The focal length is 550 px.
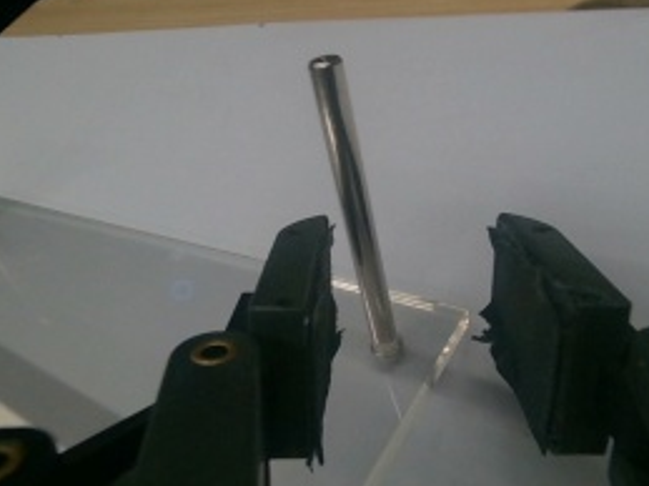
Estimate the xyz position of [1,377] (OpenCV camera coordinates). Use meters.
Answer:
(-0.104, 0.043, 0.185)

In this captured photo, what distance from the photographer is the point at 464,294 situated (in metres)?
0.133

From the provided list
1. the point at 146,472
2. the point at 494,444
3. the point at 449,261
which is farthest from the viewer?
the point at 449,261

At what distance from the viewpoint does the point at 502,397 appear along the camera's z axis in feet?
0.377

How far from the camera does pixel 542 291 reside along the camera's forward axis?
0.075 m

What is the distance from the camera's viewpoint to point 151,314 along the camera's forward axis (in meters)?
0.176

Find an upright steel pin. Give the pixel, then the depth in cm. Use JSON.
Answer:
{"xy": [352, 194], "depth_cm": 8.5}

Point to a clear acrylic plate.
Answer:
[109,289]

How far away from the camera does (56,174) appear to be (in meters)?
0.261

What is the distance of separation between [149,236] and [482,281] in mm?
123

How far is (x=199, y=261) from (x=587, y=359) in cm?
13.6

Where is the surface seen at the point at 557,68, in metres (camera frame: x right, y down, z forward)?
(0.073, -0.055, 0.164)

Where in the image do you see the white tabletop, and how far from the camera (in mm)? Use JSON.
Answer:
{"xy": [647, 139], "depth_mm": 135}

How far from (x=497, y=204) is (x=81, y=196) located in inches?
6.99

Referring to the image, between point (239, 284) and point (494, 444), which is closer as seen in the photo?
point (494, 444)

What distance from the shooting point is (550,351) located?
7.2 centimetres

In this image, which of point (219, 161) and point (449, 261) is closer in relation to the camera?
point (449, 261)

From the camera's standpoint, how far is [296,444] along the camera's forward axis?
0.070 m

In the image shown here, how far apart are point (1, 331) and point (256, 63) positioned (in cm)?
14.5

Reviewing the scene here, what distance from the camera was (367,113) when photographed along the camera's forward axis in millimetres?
190
